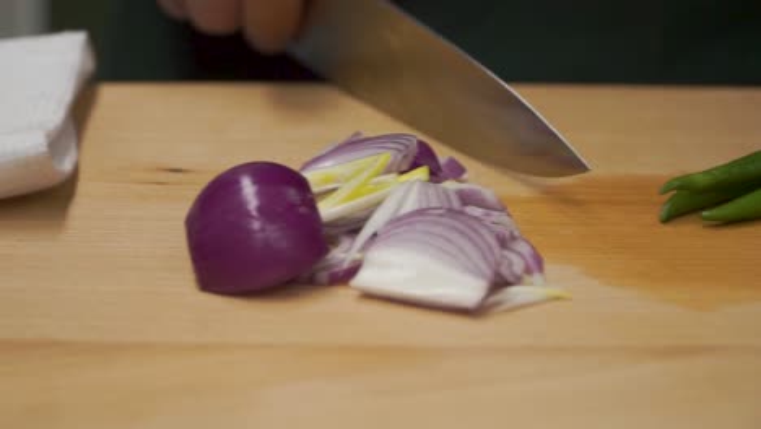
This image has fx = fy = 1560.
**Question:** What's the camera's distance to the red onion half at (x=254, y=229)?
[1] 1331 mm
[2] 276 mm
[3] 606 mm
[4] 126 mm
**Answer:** 3

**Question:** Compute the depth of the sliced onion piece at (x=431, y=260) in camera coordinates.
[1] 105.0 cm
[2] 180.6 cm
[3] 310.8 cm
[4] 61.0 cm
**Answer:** 4

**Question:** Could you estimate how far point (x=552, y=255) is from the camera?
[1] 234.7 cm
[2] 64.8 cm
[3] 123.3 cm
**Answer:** 2

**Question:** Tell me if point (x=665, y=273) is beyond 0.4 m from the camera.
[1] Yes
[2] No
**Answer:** 1

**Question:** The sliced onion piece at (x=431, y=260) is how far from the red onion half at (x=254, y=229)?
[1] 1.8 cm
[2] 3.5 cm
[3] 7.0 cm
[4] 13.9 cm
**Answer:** 3

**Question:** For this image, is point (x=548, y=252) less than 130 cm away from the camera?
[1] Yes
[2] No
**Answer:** 1

